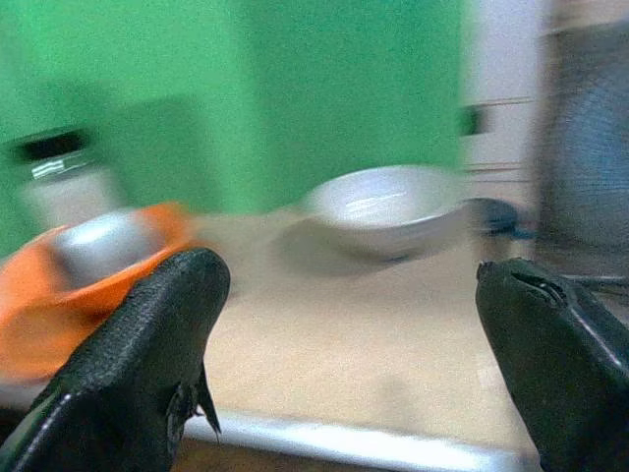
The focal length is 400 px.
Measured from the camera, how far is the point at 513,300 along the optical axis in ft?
0.276

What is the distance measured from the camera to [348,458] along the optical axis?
0.238 m

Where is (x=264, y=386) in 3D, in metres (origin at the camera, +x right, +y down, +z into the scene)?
(-0.039, 0.112, 0.296)

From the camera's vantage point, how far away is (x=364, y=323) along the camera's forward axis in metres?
0.336

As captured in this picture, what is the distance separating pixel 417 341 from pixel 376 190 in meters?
0.227

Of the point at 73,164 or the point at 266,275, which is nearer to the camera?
the point at 266,275

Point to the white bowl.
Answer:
(389, 209)

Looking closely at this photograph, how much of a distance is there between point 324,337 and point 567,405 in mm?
270

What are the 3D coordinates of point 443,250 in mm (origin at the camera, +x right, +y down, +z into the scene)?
(129, 16, 410)

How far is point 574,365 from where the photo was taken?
0.067 m

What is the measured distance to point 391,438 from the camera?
24.3 cm

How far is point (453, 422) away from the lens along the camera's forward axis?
0.244m

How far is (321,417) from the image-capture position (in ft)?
0.870

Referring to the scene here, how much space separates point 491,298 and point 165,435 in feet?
0.243

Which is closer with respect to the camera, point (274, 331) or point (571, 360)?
point (571, 360)

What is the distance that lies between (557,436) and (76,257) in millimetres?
416

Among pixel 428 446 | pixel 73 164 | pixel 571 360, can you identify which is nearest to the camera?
pixel 571 360

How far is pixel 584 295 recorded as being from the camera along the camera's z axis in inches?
2.90
